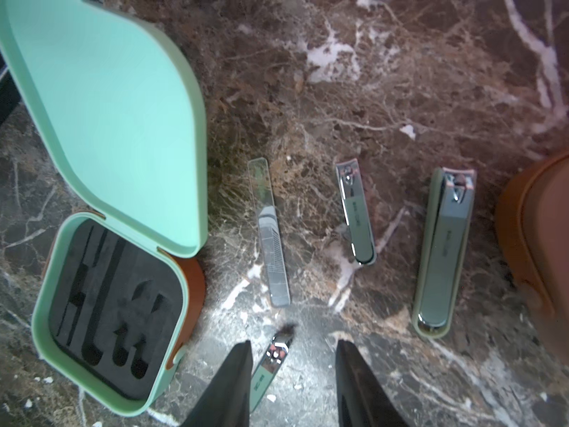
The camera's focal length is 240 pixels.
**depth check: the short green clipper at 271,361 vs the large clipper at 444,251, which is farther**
the short green clipper

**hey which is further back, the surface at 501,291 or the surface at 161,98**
the surface at 501,291

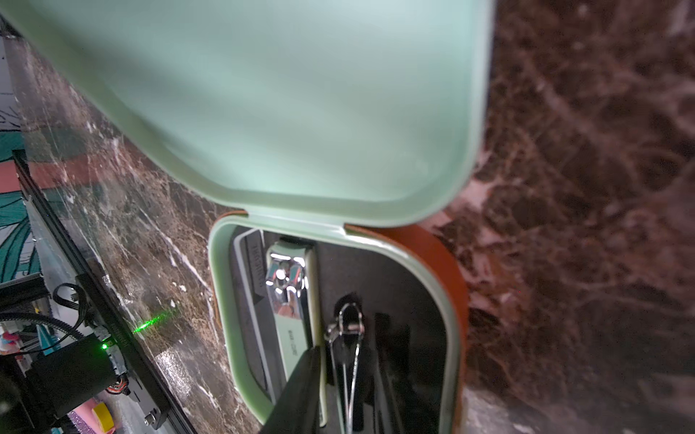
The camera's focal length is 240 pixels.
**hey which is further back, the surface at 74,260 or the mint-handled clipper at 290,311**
the surface at 74,260

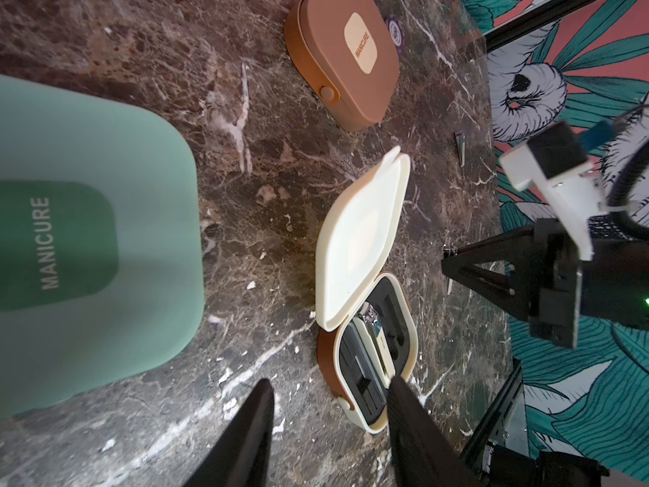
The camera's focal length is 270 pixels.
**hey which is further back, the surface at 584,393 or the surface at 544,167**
the surface at 584,393

